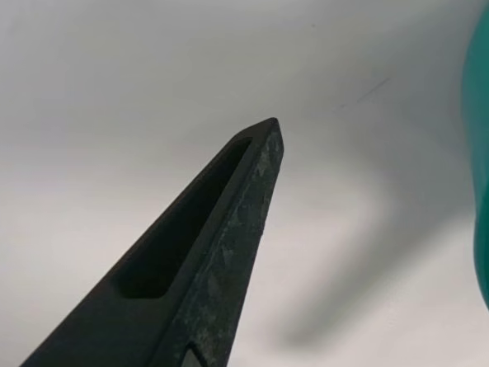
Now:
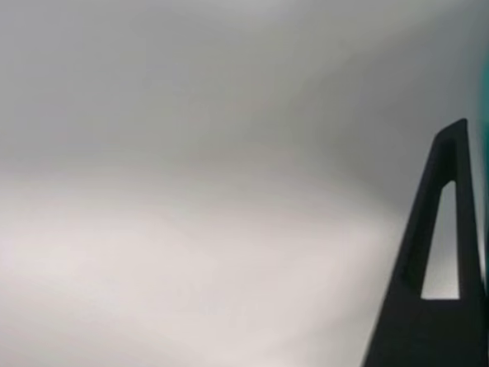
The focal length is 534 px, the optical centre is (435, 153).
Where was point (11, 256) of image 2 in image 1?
[71, 257]
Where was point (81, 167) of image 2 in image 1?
[141, 178]
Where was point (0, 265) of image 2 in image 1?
[61, 265]
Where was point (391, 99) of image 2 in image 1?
[411, 123]
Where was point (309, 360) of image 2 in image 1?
[329, 365]
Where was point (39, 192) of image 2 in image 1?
[103, 200]
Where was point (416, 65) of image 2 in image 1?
[434, 94]
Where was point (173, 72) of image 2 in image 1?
[227, 98]
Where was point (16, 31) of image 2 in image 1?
[100, 61]
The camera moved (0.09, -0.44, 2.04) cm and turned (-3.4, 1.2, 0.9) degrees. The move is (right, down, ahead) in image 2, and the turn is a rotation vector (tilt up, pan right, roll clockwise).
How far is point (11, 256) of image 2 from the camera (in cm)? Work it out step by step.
Match in image 1: (71, 257)
Lens distortion: too large to triangulate
Depth: about 16.1 cm
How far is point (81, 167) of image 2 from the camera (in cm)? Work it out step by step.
Match in image 1: (141, 178)
Lens distortion: small
With the camera's turn undone = (141, 178) rotated by (3.4, -1.2, -0.9) degrees = (127, 151)
Parallax in x = 127 - 81 = 46 px
Pixels from centre = 127 - 435 = -308 px
Depth = (focal length * move right - pixels from centre * move ahead) / parallax = (534 * 0.09 - (-308) * 2.04) / 46 = (48.06 - (-628.32)) / 46 = 676.38 / 46 = 14.7 cm
